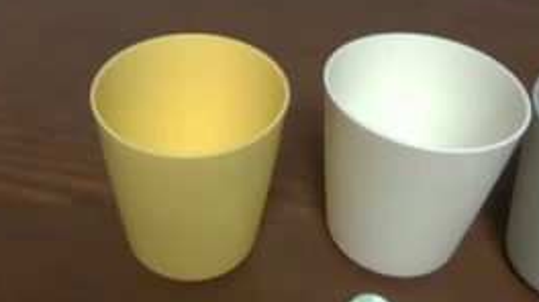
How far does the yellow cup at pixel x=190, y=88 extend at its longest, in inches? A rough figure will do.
Probably 4 inches.
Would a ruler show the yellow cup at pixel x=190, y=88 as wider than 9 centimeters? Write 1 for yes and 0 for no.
0
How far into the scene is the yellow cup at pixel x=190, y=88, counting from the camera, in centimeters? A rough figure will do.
29 centimeters.
